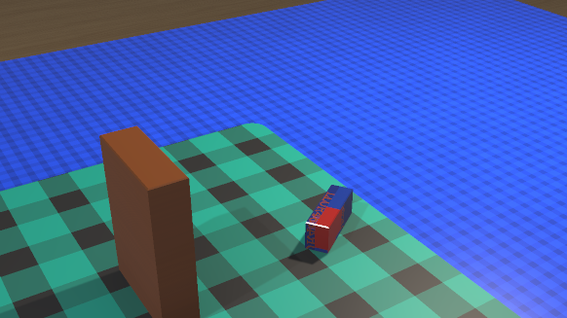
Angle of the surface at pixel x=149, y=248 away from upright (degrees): 0 deg
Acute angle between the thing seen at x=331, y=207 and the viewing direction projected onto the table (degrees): 23 deg
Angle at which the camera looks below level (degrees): 30 deg
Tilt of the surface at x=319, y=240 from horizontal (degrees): 90 deg
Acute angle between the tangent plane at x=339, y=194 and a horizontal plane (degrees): 0 deg
